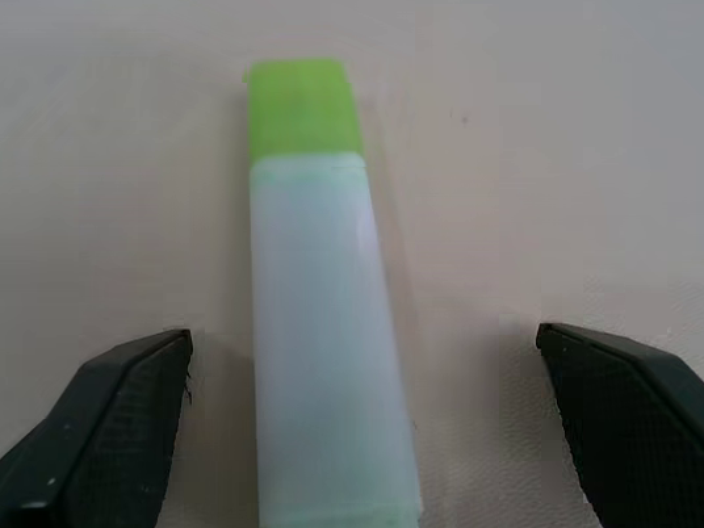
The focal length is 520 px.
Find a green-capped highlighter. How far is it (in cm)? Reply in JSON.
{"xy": [338, 477], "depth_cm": 8.3}
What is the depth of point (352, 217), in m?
0.104
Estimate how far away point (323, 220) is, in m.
0.102
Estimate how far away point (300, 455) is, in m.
0.084
